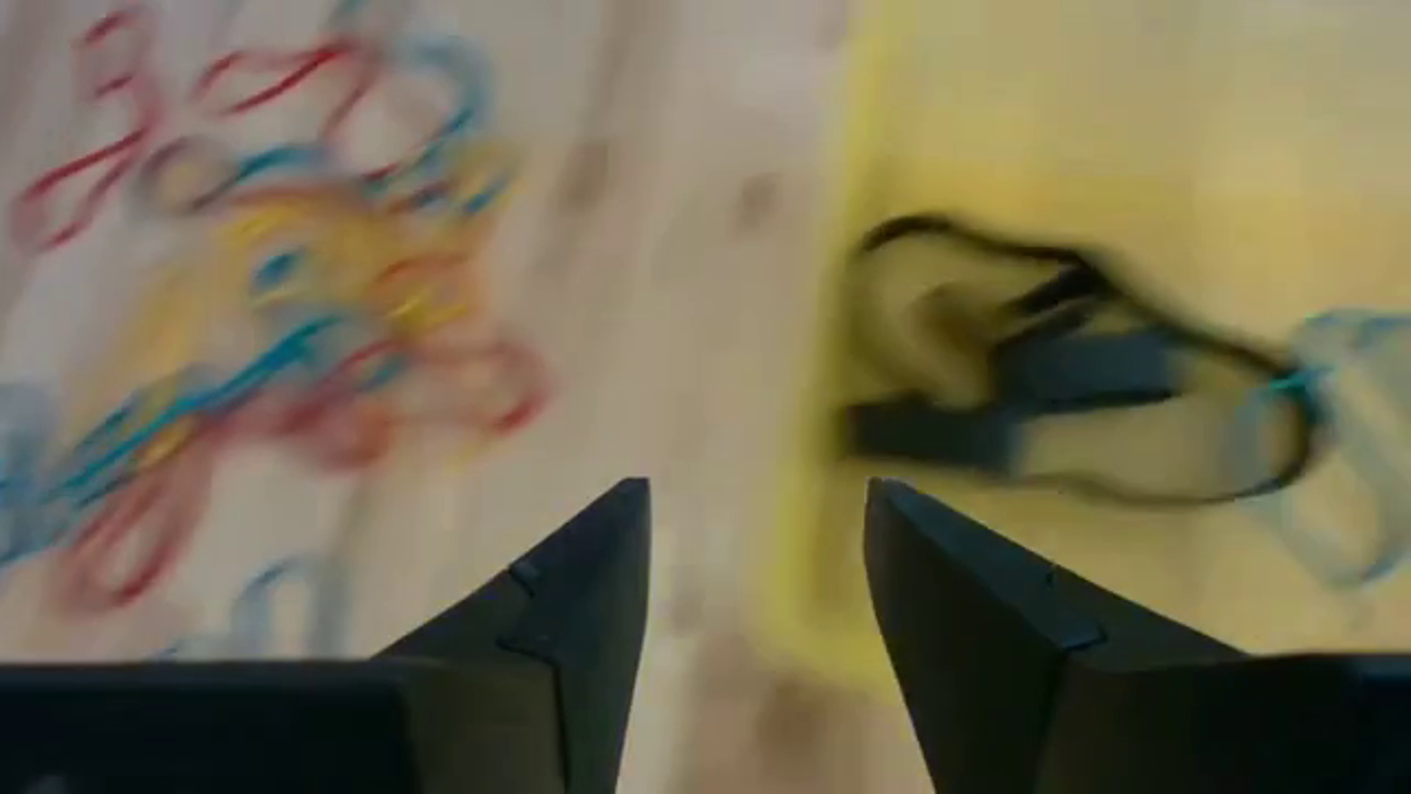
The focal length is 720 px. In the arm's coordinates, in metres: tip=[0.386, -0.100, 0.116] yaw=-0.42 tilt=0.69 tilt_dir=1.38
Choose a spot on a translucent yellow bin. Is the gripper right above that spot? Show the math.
Translucent yellow bin: pixel (1178, 131)
Spot straight below the gripper: (806, 574)
Error right in the image: about 0.136 m
Error up in the image: about 0.149 m
Image right, in the arm's axes = (cos(yaw), sin(yaw)) = (cos(-0.42), sin(-0.42)) = (0.913, -0.408)
Image up, in the arm's axes = (-sin(yaw), cos(yaw)) = (0.408, 0.913)
Move = error right * image right + error up * image up = 0.136 * (0.913, -0.408) + 0.149 * (0.408, 0.913) = (0.185, 0.081) m
Goal = tip + move = (0.386, -0.100) + (0.185, 0.081) = (0.571, -0.019) m
Distance to move = sqrt(0.185^2 + 0.081^2) = 0.202 m
Lined up (within 0.02 m)? 0.202 >= 0.02, so no
